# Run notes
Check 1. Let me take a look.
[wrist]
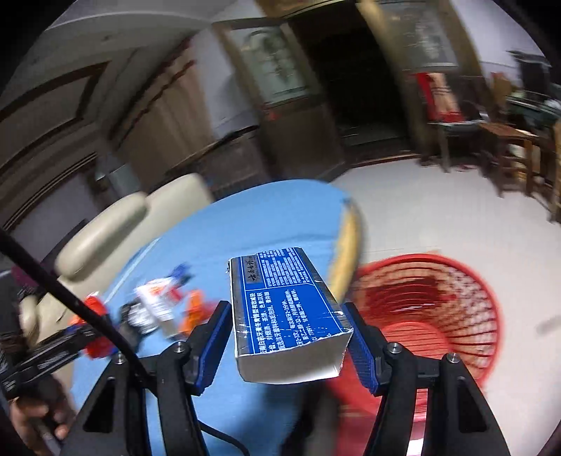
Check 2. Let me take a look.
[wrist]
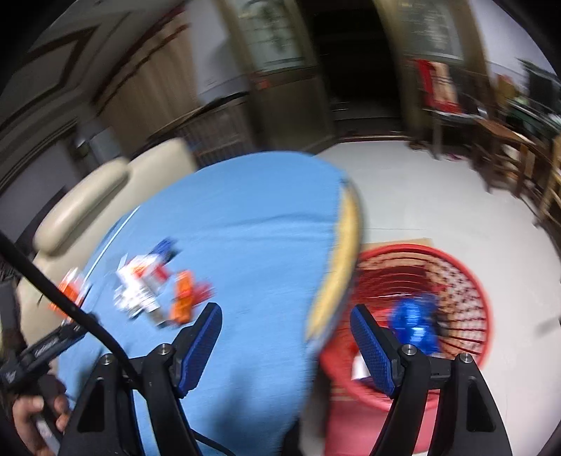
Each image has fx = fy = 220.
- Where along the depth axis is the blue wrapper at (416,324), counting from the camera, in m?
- approx. 0.24 m
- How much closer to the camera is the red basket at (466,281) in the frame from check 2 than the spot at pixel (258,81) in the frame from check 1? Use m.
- 1.31 m
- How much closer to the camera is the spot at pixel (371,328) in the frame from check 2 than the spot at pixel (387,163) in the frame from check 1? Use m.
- 2.05 m
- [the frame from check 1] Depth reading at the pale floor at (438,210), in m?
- approx. 1.15 m
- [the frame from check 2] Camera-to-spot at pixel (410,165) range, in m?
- approx. 1.56 m
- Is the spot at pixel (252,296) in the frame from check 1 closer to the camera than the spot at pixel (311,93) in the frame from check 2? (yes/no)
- yes
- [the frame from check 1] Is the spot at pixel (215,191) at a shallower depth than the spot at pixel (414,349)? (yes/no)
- no
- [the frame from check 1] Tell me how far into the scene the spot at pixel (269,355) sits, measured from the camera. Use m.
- approx. 0.08 m
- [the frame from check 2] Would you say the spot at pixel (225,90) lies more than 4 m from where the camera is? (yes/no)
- no
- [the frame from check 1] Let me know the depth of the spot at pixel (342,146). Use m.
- approx. 2.27 m
